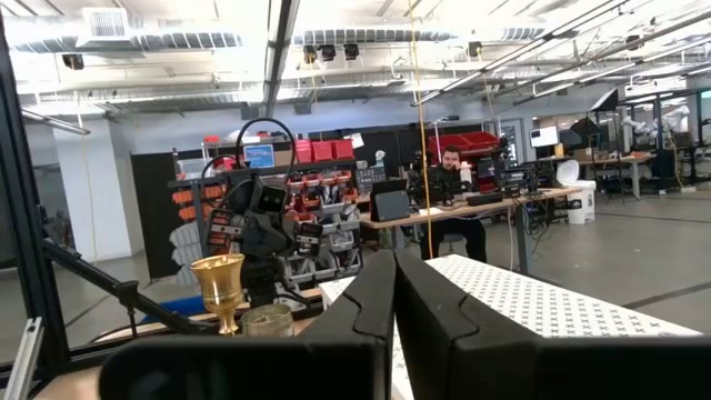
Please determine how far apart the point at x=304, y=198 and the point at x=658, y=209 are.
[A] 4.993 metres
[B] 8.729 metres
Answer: A
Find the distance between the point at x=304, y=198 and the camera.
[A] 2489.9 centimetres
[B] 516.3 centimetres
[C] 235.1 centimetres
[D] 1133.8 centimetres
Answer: C
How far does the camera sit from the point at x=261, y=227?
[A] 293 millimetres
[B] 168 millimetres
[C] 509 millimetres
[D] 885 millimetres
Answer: C
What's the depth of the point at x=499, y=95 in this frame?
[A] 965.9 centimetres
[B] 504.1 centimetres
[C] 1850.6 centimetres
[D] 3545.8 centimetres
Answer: B
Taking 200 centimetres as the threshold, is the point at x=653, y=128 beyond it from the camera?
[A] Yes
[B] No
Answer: A
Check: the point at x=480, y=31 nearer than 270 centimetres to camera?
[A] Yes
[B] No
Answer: B
